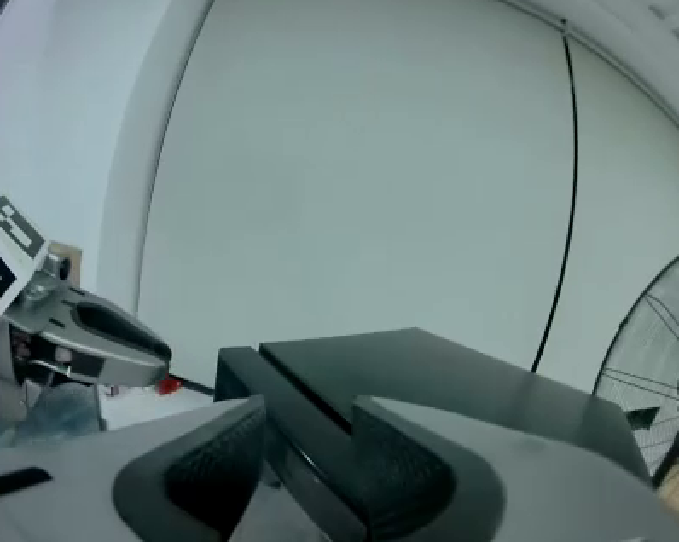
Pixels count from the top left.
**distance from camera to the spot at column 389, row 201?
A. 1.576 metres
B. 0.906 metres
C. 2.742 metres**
B

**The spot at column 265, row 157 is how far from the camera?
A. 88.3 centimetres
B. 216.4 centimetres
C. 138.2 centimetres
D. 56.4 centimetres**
A

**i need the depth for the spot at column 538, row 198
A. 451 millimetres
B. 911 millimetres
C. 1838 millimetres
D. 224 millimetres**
B

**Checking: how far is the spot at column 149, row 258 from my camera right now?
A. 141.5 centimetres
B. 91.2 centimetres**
B

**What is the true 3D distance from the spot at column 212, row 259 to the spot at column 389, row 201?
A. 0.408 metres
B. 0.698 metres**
B

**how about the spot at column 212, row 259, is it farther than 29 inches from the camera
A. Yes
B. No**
A

